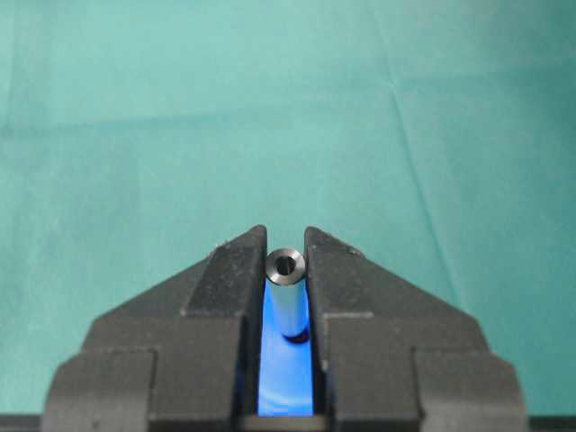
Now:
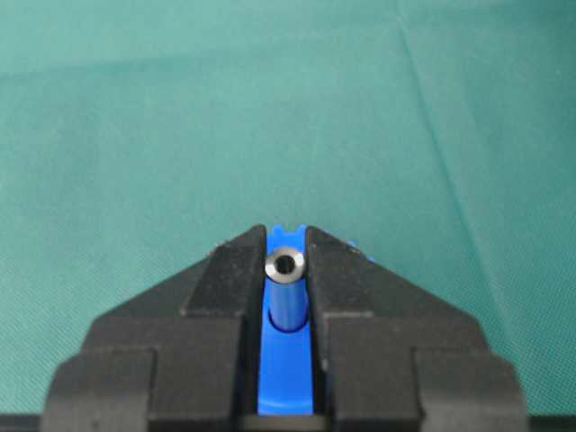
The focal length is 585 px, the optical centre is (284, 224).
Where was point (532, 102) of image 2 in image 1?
[502, 158]
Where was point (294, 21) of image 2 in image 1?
[303, 85]
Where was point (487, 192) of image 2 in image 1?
[462, 233]
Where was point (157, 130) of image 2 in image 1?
[188, 177]
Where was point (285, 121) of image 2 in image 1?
[295, 170]
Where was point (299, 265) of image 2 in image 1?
moved
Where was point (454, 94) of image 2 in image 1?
[436, 150]
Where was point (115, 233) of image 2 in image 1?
[153, 262]
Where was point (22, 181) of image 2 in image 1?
[75, 217]
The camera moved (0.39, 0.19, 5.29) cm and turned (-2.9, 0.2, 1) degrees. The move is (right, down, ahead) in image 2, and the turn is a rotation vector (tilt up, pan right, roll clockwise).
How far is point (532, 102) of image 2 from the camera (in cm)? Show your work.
Match in image 1: (502, 158)
Lens distortion: small
Corrected for the turn = (502, 158) rotated by (2.9, -0.2, -1) degrees = (500, 124)
Shift in x = 500 − 532 = -32 px
Pixels from centre = 500 − 284 = 216 px
Depth = (focal length × move right − pixels from centre × move ahead) ÷ shift = (585 × 0.39 − 216 × 5.29) ÷ (-32) = (228.15 − 1142.64) ÷ (-32) = -914.49 ÷ (-32) = 28.6 cm
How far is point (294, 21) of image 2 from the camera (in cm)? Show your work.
Match in image 1: (303, 85)
Lens distortion: small
Corrected for the turn = (303, 85) rotated by (2.9, -0.2, -1) degrees = (298, 53)
Shift in y = 53 − 21 = 32 px
Pixels from centre = 53 − 224 = -171 px
Depth = (focal length × move down − pixels from centre × move ahead) ÷ shift = (585 × 0.19 − (-171) × 5.29) ÷ 32 = (111.15 − (-904.59)) ÷ 32 = 1015.74 ÷ 32 = 31.7 cm
